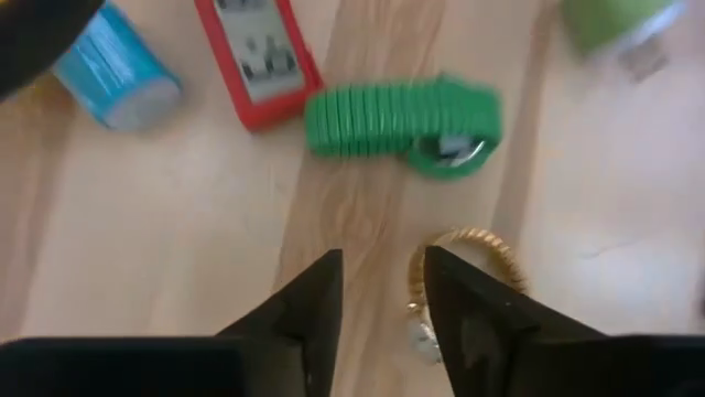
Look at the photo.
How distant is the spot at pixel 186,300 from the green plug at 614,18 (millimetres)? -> ~206 mm.
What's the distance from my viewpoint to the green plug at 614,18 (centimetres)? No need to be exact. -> ~15 cm.
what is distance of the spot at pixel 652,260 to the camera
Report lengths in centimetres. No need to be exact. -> ~17 cm.
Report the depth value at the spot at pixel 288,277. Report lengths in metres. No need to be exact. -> ~0.14 m.
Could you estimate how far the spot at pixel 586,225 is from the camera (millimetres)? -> ~165 mm.
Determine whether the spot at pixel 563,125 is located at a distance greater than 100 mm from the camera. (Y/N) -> Y.
